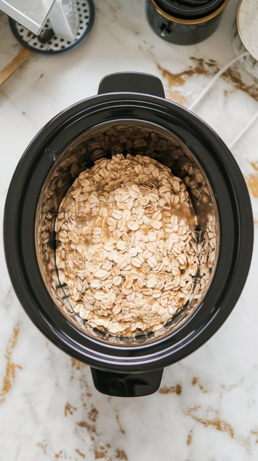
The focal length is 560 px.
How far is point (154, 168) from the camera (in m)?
0.741
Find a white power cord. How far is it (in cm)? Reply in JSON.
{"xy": [215, 79], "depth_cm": 82.2}
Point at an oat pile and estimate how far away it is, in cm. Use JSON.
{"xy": [126, 245], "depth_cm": 71.2}
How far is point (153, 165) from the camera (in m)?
0.743
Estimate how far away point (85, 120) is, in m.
0.652
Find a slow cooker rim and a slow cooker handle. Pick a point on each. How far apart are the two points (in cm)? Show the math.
Slow cooker rim: pixel (47, 332), depth ≈ 62.6 cm
Slow cooker handle: pixel (126, 382), depth ≈ 65.4 cm
Difference in the image plane ≈ 10.9 cm
Depth difference = 65.4 - 62.6 = 2.8 cm
Distance = sqrt(difference in the image plane^2 + depth difference^2) = sqrt(10.9^2 + 2.8^2) = 11.3 cm
